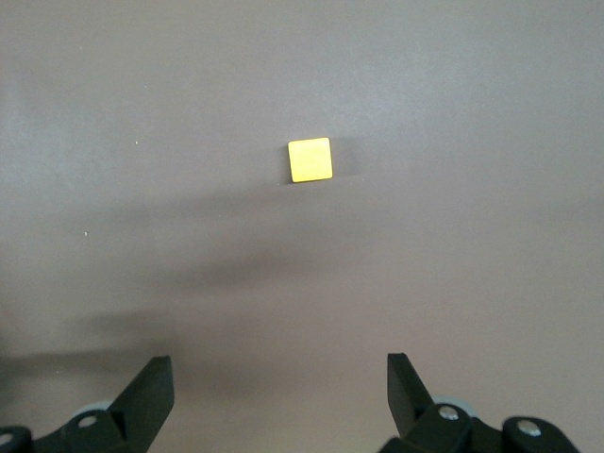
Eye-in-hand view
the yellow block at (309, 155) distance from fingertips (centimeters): 33
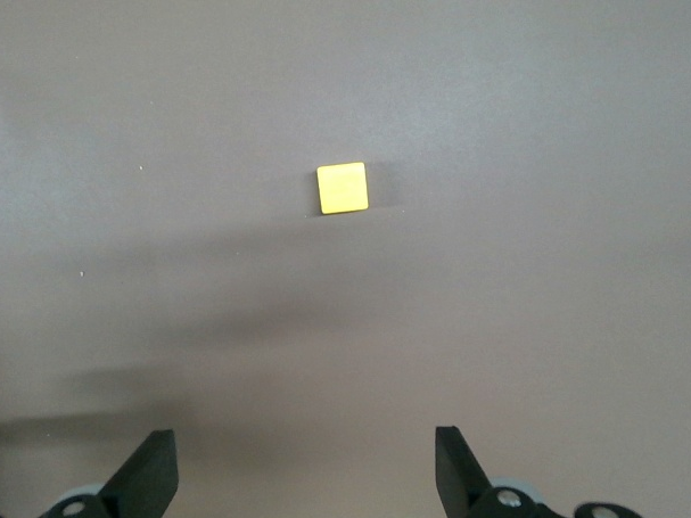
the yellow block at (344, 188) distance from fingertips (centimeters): 35
